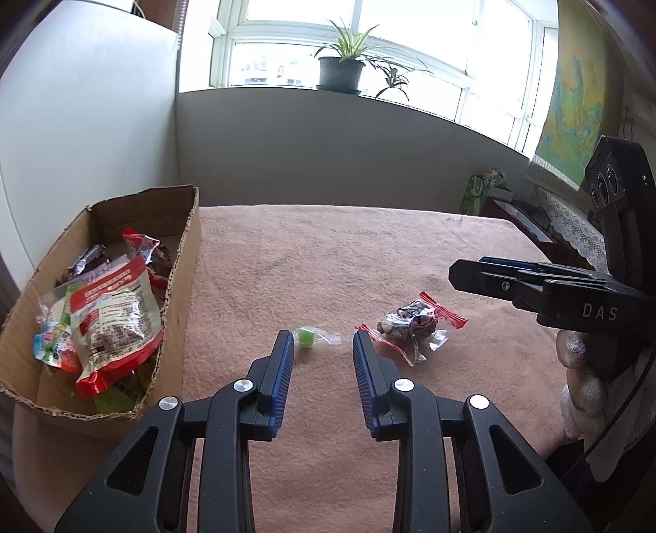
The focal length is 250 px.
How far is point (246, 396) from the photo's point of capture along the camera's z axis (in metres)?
0.072

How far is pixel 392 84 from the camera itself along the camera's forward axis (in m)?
0.492

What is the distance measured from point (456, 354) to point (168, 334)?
221 mm

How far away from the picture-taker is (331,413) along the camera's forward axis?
14.7 cm

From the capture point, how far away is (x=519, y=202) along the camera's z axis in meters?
0.919

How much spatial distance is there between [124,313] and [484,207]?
43.32 inches

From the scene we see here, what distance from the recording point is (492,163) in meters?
0.851

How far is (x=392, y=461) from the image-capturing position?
122mm

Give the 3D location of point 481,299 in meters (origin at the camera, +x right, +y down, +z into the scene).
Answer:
(0.191, 0.033, 0.261)

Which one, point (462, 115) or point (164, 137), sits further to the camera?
point (462, 115)

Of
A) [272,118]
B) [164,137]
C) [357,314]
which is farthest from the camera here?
[272,118]

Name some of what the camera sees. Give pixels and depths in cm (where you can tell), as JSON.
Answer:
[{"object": "green carton", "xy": [480, 188], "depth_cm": 84.3}, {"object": "clear wrapper", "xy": [308, 336]}, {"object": "cardboard box", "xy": [179, 279], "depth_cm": 15.8}, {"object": "pink tablecloth", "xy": [328, 262], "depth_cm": 27.5}, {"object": "potted plant", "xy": [341, 68], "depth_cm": 56.8}]

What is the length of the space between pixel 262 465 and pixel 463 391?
159 mm

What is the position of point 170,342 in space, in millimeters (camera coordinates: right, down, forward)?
(-86, 39, 119)

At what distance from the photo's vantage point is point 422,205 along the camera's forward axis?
0.942 metres

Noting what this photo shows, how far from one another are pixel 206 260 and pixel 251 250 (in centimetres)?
5.1

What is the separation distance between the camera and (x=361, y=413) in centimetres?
14.9
